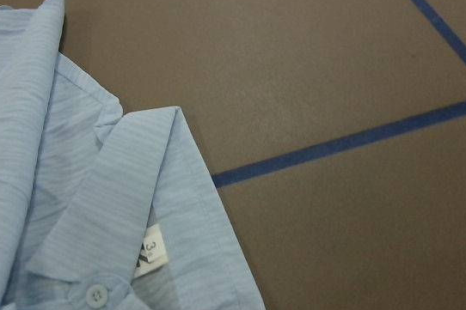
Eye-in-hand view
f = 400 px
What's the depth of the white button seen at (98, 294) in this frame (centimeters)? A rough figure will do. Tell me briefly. Its depth is about 22 centimeters.
